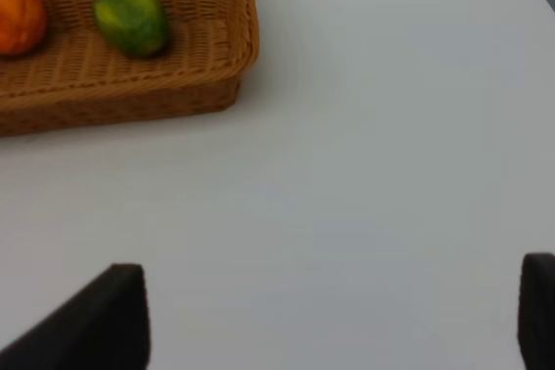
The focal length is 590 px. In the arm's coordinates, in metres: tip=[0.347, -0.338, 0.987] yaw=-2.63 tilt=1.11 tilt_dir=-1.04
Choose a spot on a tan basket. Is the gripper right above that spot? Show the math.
Tan basket: pixel (127, 96)
Where the gripper would land: below the image
Error right in the image ~ -0.159 m
Error up in the image ~ 0.287 m
Image right, in the arm's axes = (cos(yaw), sin(yaw)) = (cos(-2.63), sin(-2.63)) = (-0.872, -0.490)
Image up, in the arm's axes = (-sin(yaw), cos(yaw)) = (0.490, -0.872)
Move = error right * image right + error up * image up = -0.159 * (-0.872, -0.490) + 0.287 * (0.490, -0.872) = (0.279, -0.172) m
Target = tip + move = (0.347, -0.338) + (0.279, -0.172) = (0.626, -0.510) m
Distance to move = sqrt(0.279**2 + (-0.172)**2) = 0.328 m
Lined up (within 0.02 m)? 0.328 >= 0.02, so no
